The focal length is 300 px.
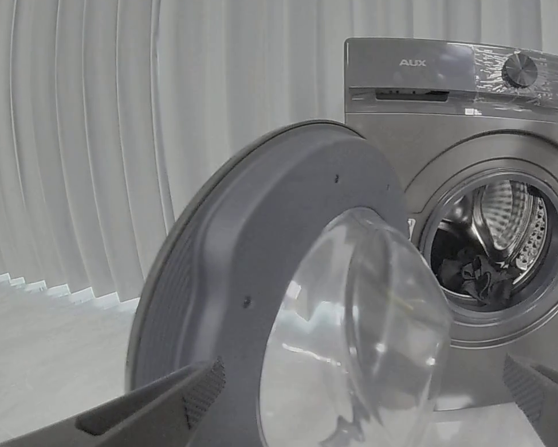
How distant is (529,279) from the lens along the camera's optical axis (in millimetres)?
500

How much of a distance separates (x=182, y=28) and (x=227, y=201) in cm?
97.3

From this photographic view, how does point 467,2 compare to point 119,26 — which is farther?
point 119,26

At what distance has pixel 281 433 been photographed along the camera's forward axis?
0.216 m

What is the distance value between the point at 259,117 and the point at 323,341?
802 mm

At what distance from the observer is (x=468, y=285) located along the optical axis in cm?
59.2

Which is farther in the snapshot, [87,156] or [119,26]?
[87,156]

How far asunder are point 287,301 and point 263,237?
0.057m

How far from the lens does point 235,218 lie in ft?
0.597

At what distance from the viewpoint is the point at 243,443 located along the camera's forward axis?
0.652 feet

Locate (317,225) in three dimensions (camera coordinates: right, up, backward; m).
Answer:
(0.031, -0.002, -0.241)

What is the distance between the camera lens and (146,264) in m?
1.227

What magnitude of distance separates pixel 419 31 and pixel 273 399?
987 mm

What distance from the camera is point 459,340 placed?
0.536 meters

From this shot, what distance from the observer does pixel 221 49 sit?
86.3 centimetres

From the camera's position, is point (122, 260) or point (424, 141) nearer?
point (424, 141)

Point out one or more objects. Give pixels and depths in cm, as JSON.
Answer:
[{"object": "open door", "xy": [267, 311], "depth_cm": 20.4}]

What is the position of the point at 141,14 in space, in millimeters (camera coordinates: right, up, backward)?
(-521, 708, -891)
